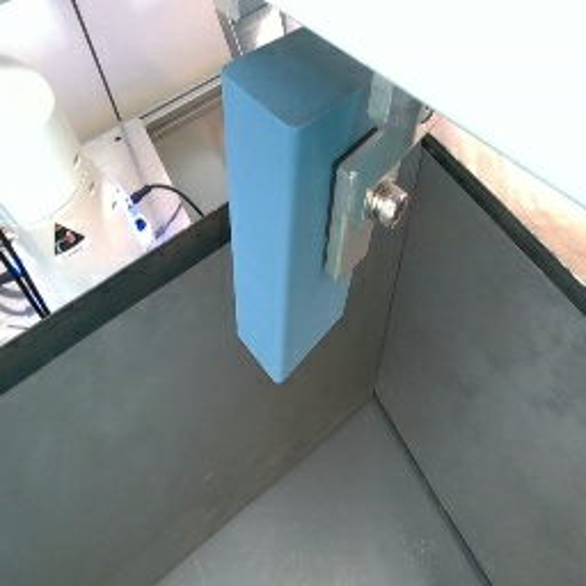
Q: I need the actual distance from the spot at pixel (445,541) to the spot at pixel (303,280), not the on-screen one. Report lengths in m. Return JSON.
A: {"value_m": 0.358}
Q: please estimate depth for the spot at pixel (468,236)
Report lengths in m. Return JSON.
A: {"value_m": 0.383}
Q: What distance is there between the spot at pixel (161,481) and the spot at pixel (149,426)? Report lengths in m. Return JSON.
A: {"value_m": 0.047}
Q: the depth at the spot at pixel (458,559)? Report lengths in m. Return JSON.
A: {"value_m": 0.377}
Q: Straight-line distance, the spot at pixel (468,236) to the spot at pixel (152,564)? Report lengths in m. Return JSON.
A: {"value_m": 0.423}
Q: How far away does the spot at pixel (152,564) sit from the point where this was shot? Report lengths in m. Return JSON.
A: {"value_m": 0.371}
